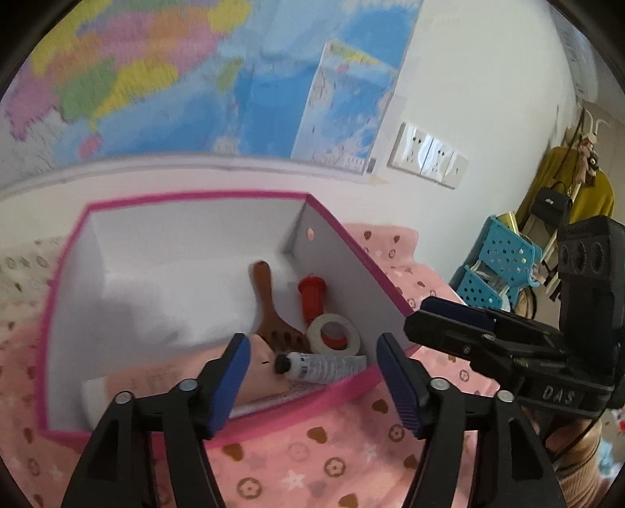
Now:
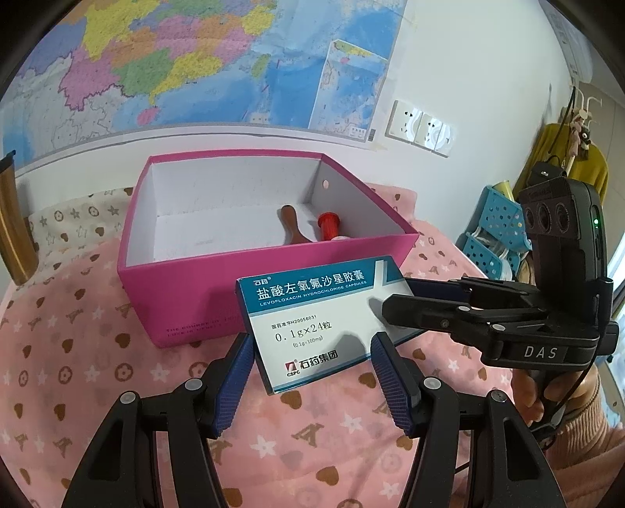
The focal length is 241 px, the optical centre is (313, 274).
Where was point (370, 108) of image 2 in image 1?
[371, 132]
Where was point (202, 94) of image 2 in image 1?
[152, 115]
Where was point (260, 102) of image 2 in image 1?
[227, 125]
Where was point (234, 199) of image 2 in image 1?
[195, 252]
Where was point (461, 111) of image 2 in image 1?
[474, 137]
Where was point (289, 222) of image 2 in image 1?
[261, 288]
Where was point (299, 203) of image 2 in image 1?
[277, 253]
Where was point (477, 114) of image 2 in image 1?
[489, 140]
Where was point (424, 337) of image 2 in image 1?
hidden
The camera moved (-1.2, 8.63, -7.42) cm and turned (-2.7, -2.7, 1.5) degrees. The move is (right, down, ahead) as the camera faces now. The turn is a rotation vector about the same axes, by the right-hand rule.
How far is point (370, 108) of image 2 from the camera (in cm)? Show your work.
Match in image 1: (371, 132)
Lens distortion: too large to triangulate
Estimated depth: about 37.7 cm
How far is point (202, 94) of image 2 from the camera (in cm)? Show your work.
Match in image 1: (152, 115)
Lens distortion: too large to triangulate
Estimated depth: about 25.6 cm
